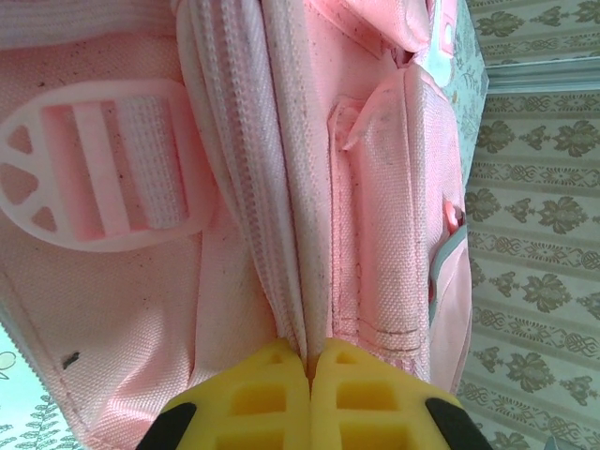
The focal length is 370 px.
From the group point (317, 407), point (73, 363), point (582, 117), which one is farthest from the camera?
point (582, 117)

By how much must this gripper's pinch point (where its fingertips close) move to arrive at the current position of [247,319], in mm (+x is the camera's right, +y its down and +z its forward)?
(-16, -10, 1)

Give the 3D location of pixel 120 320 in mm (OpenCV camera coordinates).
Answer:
(-47, 24, 93)

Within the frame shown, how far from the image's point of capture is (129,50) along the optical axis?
0.08 meters

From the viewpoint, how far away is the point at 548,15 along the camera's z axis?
0.54m

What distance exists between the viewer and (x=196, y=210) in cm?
9.2

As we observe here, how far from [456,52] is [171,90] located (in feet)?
1.80

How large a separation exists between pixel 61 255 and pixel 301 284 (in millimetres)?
57

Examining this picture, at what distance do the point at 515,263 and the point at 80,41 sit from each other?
0.74m

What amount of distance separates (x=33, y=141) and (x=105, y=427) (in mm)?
72

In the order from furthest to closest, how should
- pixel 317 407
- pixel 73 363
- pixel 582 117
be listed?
pixel 582 117 → pixel 73 363 → pixel 317 407

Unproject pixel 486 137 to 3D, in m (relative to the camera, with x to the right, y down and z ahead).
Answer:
(0.372, -0.180, 0.738)

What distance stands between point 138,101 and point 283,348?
0.06 metres

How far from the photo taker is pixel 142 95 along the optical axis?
78 millimetres

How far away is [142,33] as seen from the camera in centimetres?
8.0

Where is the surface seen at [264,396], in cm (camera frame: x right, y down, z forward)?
(-0.7, 3.3, 7.1)

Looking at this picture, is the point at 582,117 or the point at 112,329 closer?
the point at 112,329

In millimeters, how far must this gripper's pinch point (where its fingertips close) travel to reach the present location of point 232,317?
23

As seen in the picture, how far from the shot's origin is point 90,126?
0.08 metres

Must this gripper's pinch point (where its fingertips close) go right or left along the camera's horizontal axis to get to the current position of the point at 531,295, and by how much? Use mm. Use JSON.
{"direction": "right", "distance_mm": 400}

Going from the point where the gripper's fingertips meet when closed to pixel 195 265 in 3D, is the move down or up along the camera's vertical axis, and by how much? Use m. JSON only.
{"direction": "up", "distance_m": 0.023}

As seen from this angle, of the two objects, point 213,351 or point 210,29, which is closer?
point 210,29

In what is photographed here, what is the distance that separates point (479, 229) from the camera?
70.9cm

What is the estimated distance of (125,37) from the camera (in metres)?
0.08

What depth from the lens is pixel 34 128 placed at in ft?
0.24

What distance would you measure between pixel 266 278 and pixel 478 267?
71.0 centimetres

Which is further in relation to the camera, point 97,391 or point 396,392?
point 97,391
